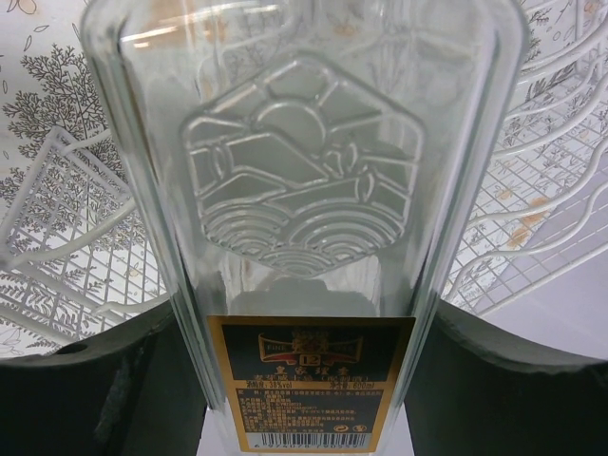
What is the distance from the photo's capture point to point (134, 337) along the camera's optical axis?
82 mm

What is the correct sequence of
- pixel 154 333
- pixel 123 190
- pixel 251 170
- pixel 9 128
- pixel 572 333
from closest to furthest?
pixel 251 170
pixel 154 333
pixel 9 128
pixel 123 190
pixel 572 333

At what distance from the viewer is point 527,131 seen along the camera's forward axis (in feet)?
1.161

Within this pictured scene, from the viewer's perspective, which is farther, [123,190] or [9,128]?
[123,190]

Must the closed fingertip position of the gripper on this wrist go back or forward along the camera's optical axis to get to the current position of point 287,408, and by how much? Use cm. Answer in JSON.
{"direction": "back", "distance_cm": 5.3}

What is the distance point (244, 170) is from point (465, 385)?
0.191 ft

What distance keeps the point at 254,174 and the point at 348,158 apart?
0.053 ft

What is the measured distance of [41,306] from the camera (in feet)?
1.055

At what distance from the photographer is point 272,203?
0.216 feet

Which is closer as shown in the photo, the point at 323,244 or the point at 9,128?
the point at 323,244

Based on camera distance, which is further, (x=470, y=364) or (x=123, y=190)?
(x=123, y=190)

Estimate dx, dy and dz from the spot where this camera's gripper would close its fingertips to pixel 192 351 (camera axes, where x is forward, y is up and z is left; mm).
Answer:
(-55, -11, 28)

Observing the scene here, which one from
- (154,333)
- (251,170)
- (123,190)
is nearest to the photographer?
(251,170)

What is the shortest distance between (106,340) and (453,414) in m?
0.076

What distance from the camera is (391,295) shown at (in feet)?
0.250

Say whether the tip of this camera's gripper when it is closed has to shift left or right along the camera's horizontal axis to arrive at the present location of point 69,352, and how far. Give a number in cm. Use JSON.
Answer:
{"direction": "left", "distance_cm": 4.5}

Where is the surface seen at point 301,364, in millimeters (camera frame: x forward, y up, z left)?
(85, -30, 1)

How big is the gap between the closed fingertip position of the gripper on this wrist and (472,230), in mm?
338

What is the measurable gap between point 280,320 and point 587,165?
0.469 meters

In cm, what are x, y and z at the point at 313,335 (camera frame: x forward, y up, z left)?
(8.0, -2.2, -0.1)

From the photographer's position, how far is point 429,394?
9.4 centimetres

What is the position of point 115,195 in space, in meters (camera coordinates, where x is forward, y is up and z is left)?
(0.278, 0.028, 0.144)

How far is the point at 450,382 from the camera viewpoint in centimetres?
7.9

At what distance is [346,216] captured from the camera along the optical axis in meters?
0.067

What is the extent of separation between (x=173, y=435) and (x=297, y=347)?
3.9 cm

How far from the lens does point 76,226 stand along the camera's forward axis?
0.936 ft
